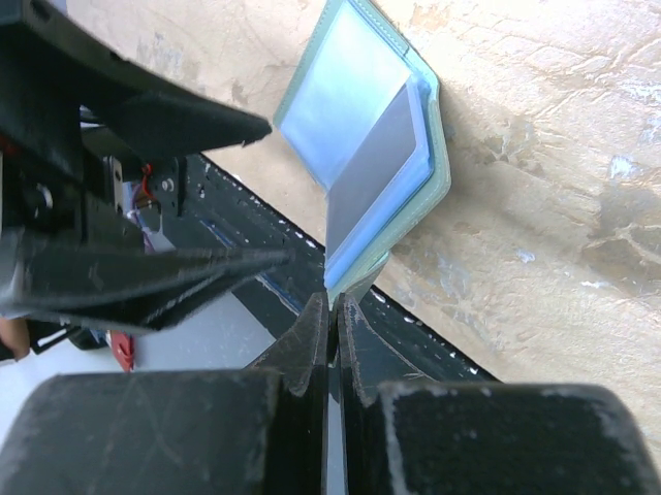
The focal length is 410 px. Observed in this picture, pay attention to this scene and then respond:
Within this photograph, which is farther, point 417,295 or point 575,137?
point 417,295

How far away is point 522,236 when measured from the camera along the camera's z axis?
188 millimetres

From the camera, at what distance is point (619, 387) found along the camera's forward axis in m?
0.176

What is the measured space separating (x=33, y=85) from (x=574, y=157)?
0.216 meters

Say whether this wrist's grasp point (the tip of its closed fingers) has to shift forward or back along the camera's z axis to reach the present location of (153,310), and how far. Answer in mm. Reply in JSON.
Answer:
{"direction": "forward", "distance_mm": 34}

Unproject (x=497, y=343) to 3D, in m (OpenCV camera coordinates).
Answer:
(0.084, 0.048, 0.213)

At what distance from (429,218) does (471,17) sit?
0.096 metres

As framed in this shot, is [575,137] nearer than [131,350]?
Yes

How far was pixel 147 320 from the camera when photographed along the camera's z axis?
7.32 inches

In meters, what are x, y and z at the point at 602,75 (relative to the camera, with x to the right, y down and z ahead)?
(0.098, -0.067, 0.150)

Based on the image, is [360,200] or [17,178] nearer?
[17,178]

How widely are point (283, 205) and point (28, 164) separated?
175mm

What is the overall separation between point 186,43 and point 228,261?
10.14 inches

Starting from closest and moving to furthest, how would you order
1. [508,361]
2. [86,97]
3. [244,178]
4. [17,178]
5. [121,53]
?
1. [17,178]
2. [86,97]
3. [508,361]
4. [244,178]
5. [121,53]

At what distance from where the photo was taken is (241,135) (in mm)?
223

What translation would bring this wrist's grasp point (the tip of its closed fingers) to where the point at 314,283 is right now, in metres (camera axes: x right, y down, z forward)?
(-0.017, 0.004, 0.155)

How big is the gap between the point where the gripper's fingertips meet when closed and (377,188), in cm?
6.3

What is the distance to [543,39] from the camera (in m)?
0.160

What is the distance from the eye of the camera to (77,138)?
0.576ft

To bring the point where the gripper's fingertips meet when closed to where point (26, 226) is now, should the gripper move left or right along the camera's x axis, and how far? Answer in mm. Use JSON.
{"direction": "left", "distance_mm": 115}

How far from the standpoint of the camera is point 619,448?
0.099ft

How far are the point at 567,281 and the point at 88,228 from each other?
0.686ft

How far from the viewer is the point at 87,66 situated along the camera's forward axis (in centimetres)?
16.0

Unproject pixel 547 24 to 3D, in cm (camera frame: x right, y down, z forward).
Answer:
(8.2, -9.0, 15.7)

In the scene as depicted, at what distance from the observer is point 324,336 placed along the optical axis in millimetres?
101

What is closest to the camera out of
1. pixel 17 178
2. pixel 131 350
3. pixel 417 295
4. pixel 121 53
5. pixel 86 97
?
pixel 17 178

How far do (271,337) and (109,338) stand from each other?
0.549m
